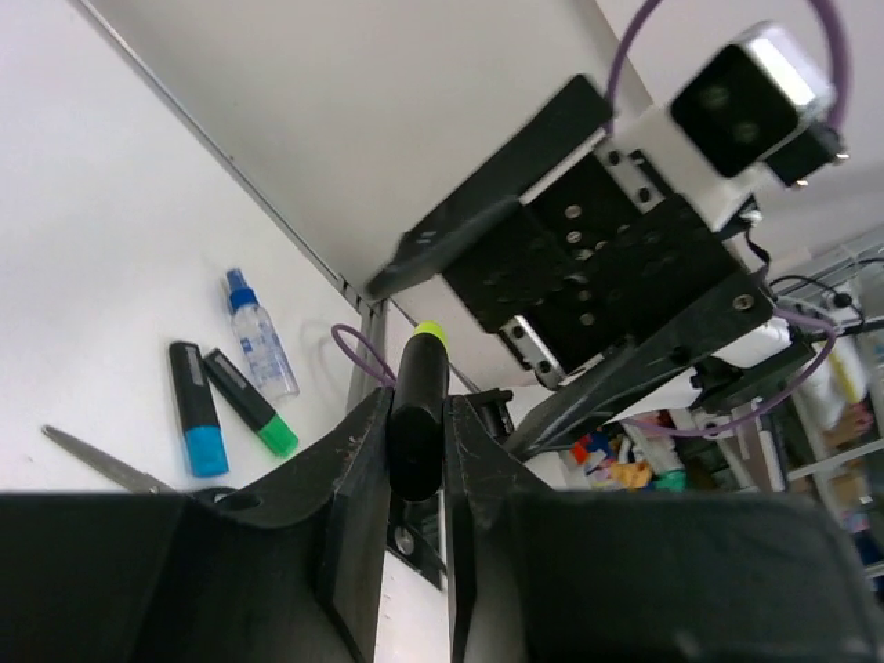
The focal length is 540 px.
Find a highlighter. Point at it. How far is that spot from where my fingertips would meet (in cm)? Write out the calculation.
Where the fingertips would meet: pixel (416, 401), depth ~ 14.9 cm
Highlighter: pixel (198, 415), depth ~ 37.8 cm
Forward = object depth - fingertip depth = 37.8 - 14.9 = 22.9 cm
Right of the fingertips ~ -16.2 cm
Down from the fingertips ~ 3.6 cm
Distance = sqrt(forward**2 + right**2 + down**2) = sqrt(22.9**2 + (-16.2)**2 + 3.6**2) = 28.3 cm
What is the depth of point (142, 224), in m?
0.439
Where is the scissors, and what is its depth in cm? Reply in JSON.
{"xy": [115, 470], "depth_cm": 31.9}
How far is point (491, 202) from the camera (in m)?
0.195
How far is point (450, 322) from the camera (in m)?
0.876
